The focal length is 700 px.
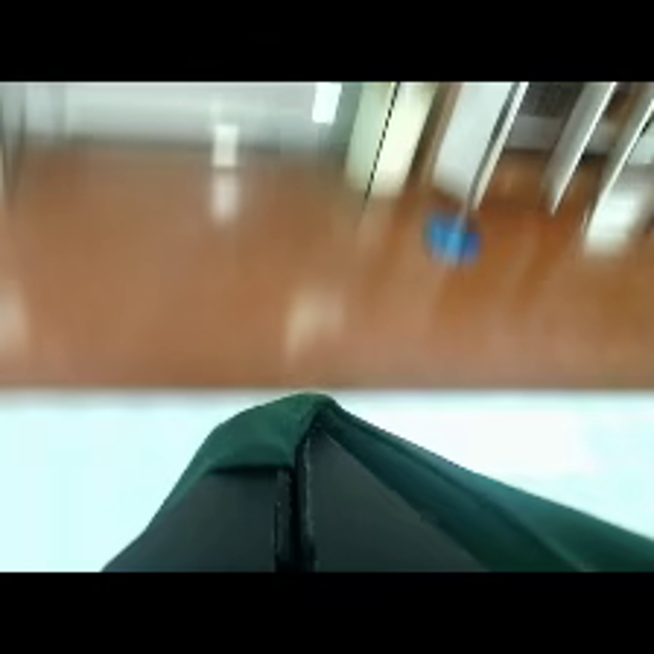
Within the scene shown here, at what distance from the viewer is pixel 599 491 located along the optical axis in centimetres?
91.8

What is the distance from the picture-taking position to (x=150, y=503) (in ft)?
2.47

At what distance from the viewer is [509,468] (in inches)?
36.02

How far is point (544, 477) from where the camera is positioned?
917mm
